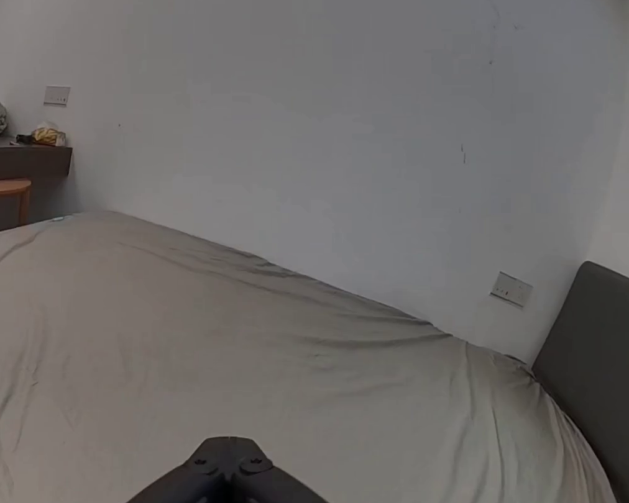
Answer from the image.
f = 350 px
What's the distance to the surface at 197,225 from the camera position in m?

~1.38 m.

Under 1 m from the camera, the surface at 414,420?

Yes.

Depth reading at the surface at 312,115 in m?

~1.26 m.

